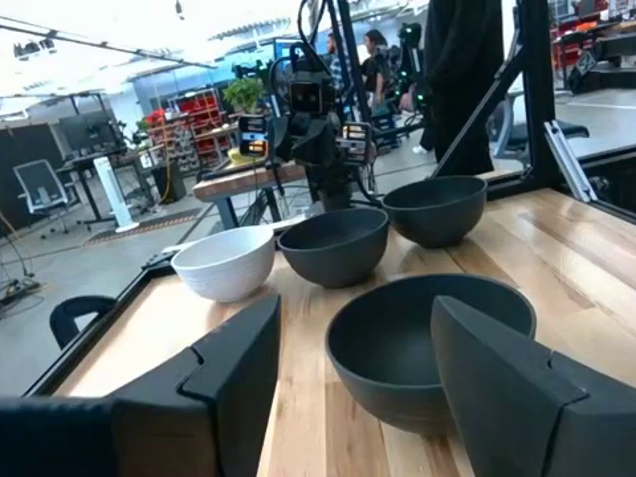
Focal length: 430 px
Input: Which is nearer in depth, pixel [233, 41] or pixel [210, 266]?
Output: pixel [210, 266]
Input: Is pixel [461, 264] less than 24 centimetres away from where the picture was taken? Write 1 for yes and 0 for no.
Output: 0
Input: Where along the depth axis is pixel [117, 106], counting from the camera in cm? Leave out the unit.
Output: 499
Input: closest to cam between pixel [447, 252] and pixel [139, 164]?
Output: pixel [447, 252]
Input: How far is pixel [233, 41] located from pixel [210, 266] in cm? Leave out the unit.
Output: 486
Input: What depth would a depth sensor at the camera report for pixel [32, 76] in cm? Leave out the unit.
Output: 470
